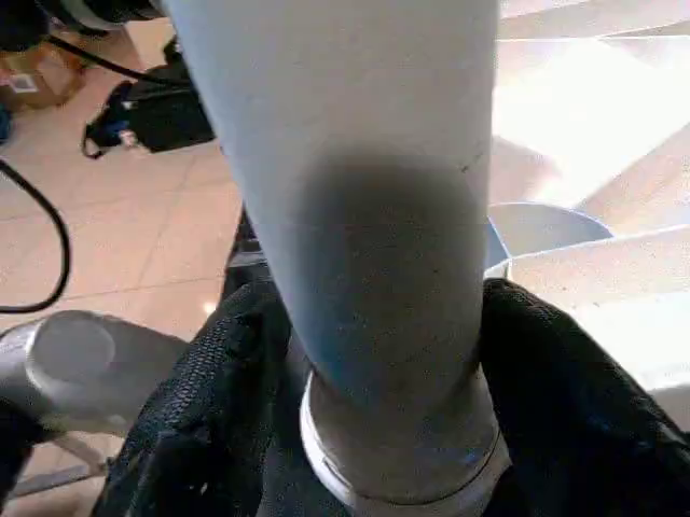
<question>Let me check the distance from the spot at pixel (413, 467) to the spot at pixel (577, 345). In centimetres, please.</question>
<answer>5.5</answer>
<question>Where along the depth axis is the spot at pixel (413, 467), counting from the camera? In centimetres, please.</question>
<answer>10.7</answer>
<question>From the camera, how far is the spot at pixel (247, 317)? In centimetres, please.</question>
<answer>8.3</answer>
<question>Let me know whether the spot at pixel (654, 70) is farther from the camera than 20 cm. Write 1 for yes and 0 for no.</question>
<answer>1</answer>
